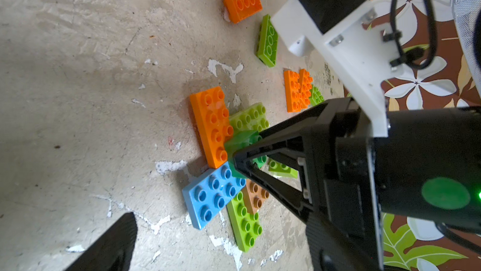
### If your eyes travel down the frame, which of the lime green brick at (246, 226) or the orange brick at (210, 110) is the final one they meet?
The lime green brick.

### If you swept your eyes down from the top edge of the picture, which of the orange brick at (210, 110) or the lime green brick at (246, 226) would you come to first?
The orange brick.

